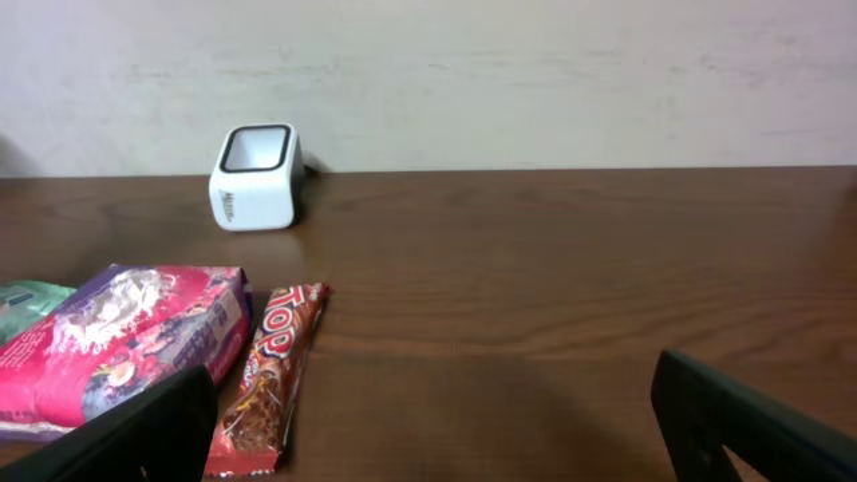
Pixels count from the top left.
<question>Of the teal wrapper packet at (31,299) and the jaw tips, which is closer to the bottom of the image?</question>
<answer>the jaw tips</answer>
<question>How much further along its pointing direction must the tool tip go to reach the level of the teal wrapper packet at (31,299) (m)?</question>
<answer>0.211</answer>
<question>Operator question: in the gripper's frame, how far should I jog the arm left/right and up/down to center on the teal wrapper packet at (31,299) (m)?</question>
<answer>0.307 left; 0.110 down</answer>
